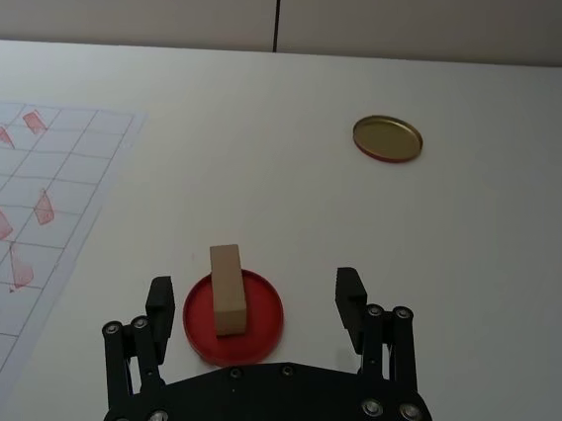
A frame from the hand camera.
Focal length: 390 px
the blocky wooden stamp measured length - 5.4 cm
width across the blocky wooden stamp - 1.8 cm
